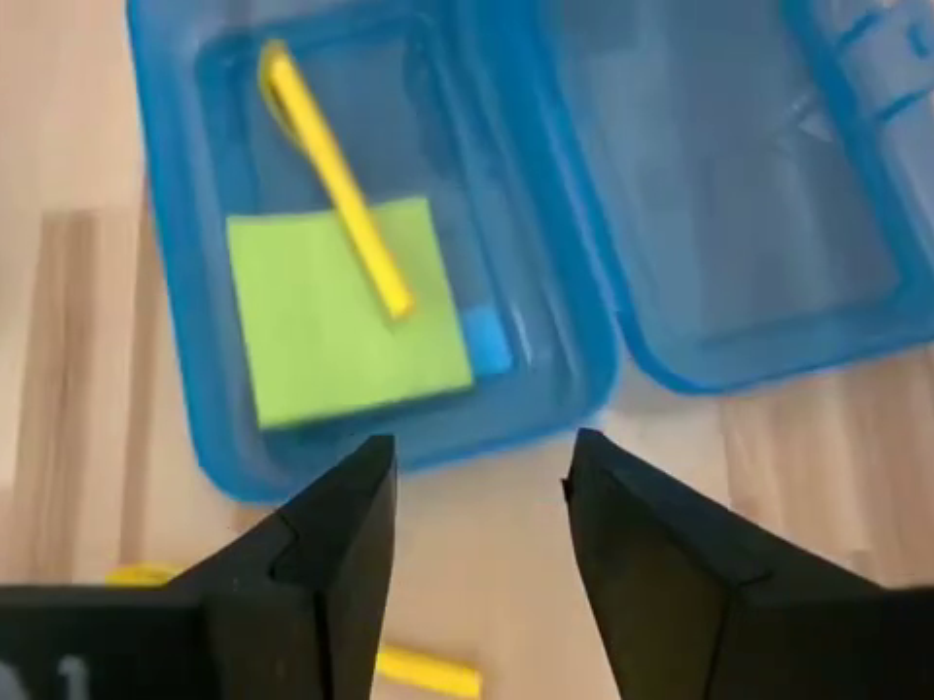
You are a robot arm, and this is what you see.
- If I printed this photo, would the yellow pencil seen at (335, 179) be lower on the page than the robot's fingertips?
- No.
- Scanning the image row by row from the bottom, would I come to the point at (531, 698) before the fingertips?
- Yes.
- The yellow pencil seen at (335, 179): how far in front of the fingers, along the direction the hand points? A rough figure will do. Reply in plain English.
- Moving straight along its axis, the tool tip reaches the level of the yellow pencil seen at (335, 179) after 15 cm.
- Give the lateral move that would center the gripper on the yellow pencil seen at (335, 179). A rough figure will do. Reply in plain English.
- The left/right gap between the gripper fingers and the yellow pencil seen at (335, 179) measures 4 cm to the left.
